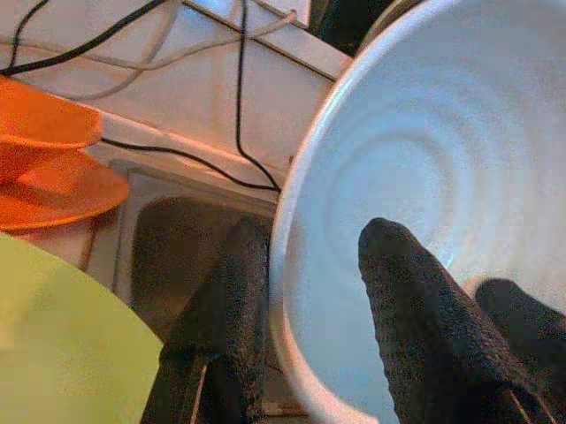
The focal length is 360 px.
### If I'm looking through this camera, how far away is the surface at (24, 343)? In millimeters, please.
Approximately 165 millimeters

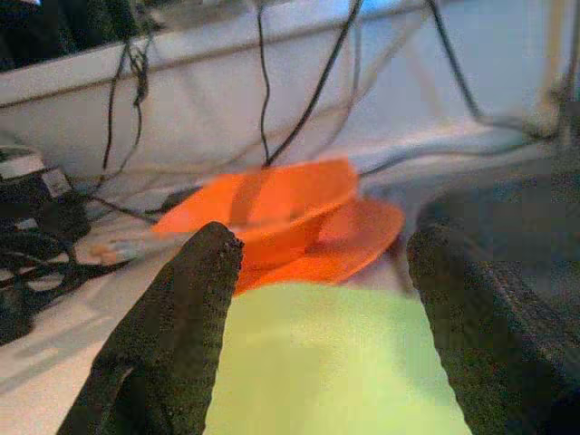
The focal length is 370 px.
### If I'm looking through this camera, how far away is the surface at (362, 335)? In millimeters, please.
Approximately 223 millimeters

